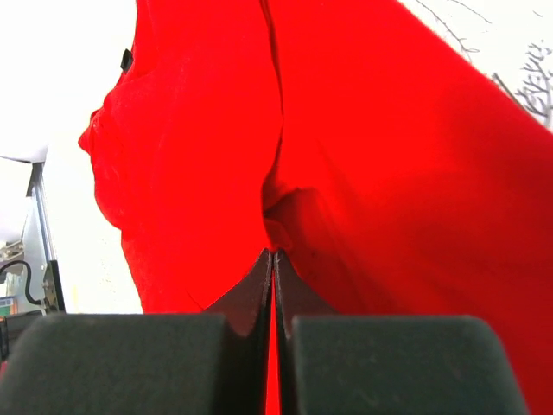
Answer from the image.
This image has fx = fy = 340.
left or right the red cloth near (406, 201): right
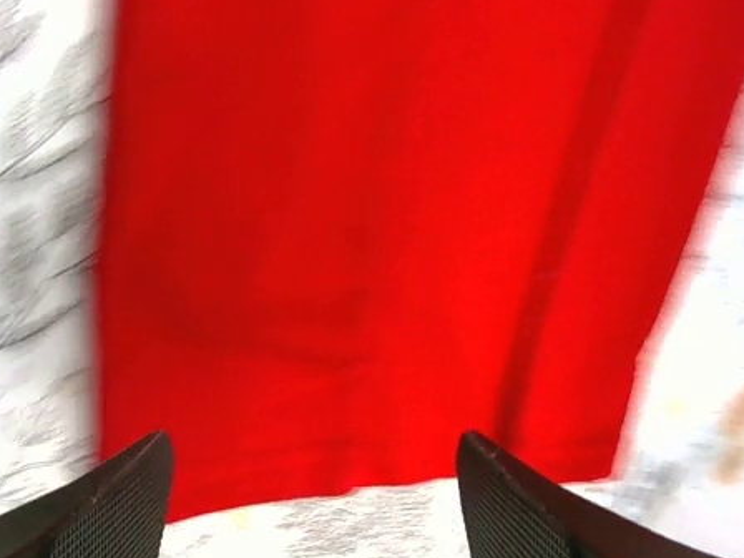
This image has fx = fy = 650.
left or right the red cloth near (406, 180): right
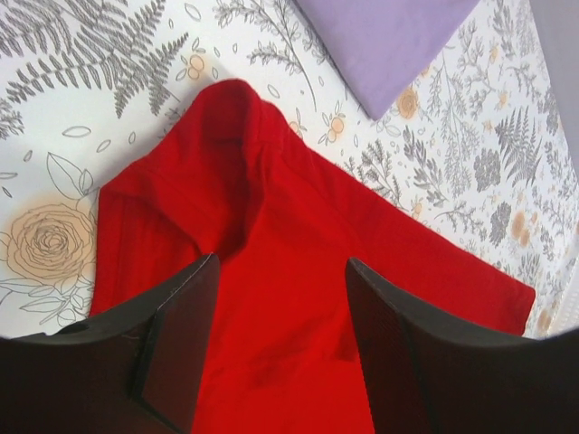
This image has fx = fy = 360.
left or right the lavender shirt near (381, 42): right
